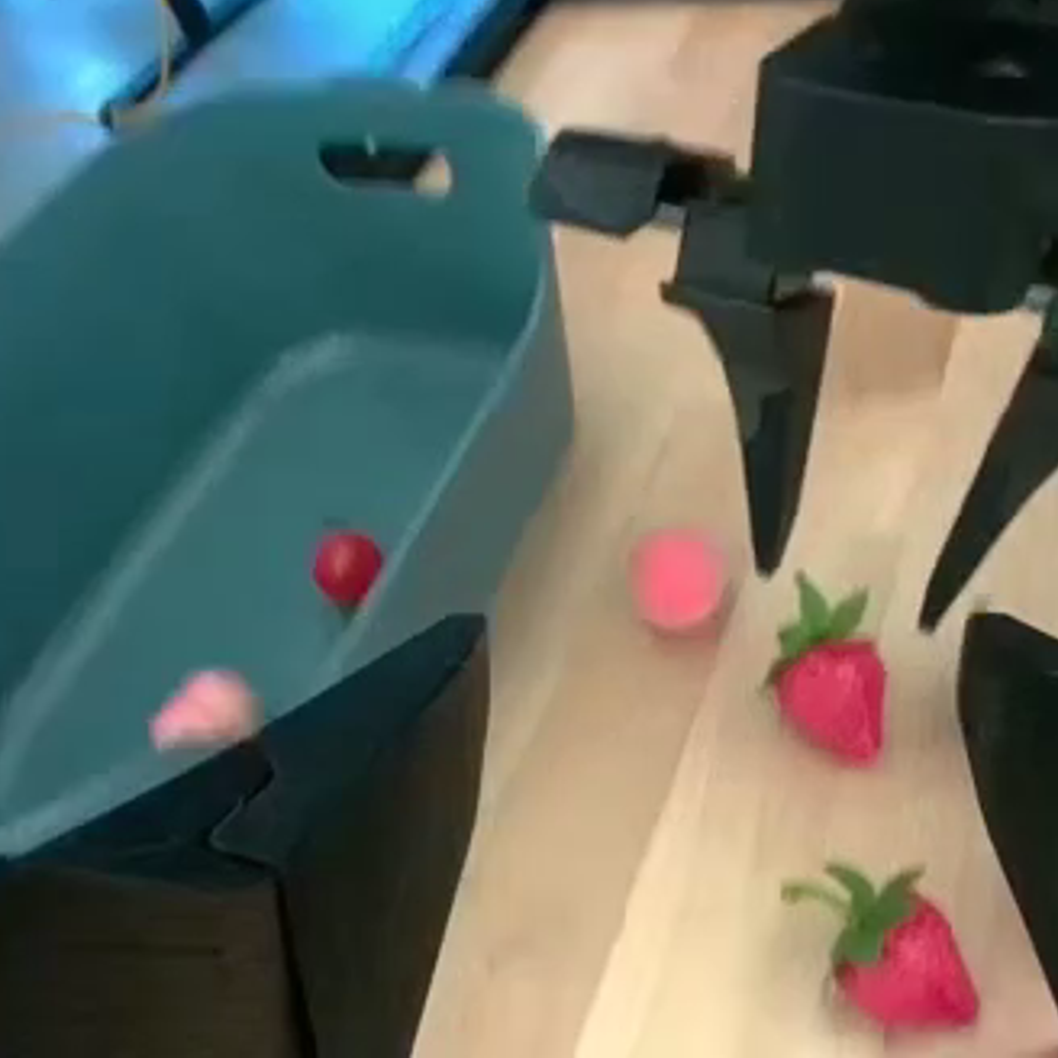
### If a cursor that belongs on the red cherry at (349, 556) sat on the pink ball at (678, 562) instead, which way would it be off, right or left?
Right

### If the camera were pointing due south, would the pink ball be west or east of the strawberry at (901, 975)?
East

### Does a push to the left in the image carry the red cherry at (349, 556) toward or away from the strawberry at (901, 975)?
Away from

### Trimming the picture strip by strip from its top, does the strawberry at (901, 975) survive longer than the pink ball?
Yes

